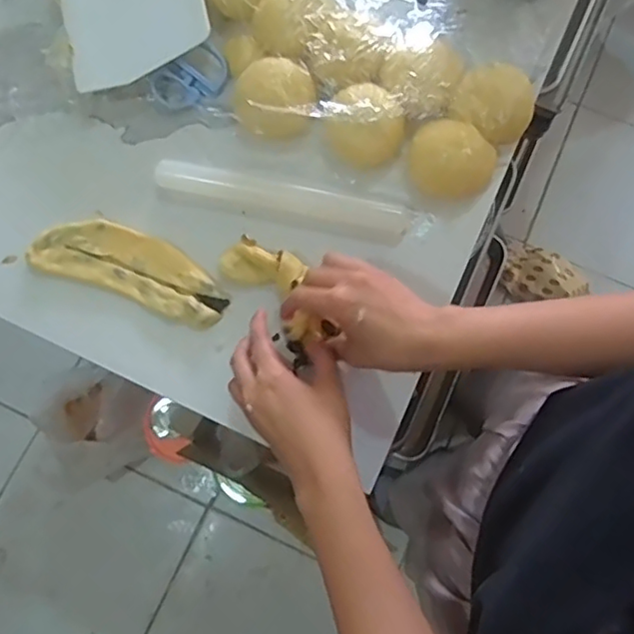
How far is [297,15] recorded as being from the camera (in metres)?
0.520

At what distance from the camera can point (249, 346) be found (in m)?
0.472

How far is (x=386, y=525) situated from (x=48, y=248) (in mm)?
366

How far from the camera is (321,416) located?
0.438m

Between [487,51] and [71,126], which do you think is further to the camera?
[71,126]

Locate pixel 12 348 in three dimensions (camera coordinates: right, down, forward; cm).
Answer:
(-73.3, 7.0, 154.7)

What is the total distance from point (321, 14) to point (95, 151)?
244 millimetres

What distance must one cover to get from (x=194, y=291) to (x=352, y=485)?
213 millimetres

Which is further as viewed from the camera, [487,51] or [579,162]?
[579,162]

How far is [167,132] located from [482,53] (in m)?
0.301

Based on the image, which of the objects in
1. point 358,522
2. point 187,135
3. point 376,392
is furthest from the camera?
point 187,135

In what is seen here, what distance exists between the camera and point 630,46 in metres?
1.344

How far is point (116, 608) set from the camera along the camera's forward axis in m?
1.332

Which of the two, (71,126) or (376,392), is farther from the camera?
(71,126)

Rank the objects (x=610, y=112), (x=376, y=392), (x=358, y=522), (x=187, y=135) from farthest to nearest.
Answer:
(x=610, y=112) → (x=187, y=135) → (x=376, y=392) → (x=358, y=522)

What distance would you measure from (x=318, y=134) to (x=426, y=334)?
20.4 centimetres

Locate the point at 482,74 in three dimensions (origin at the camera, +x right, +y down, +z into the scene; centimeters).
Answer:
(14.6, -21.4, 50.0)

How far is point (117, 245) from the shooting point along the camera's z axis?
0.540 metres

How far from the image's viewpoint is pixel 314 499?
428 millimetres

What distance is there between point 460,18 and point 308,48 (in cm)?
15.2

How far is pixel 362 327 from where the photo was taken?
0.428 metres

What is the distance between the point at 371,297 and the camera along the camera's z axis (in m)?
0.426

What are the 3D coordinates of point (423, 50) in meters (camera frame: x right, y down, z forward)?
(0.096, -0.239, 0.509)
